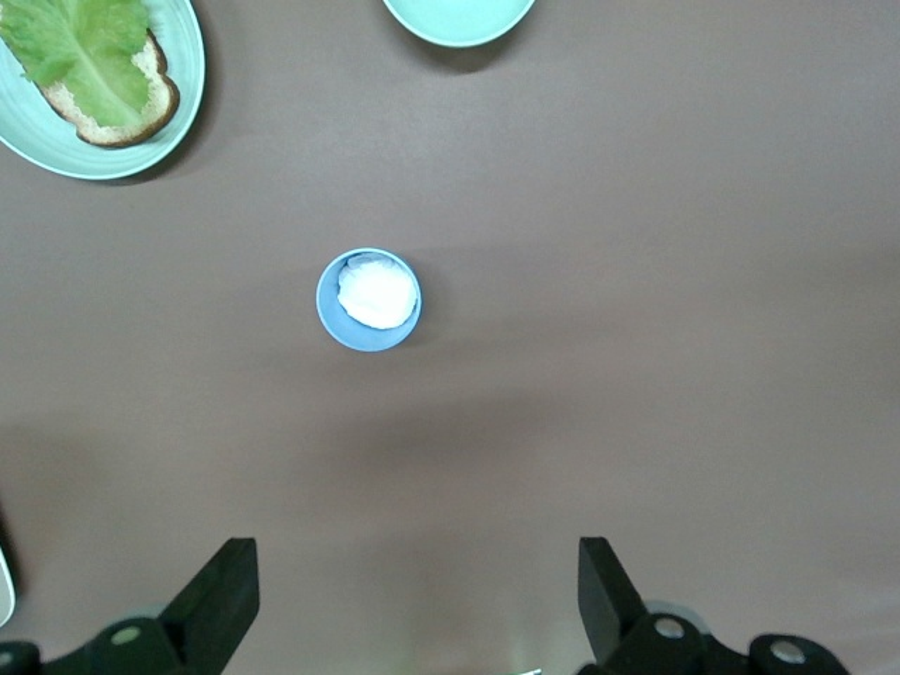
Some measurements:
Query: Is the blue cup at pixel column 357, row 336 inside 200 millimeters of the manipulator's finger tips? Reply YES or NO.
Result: NO
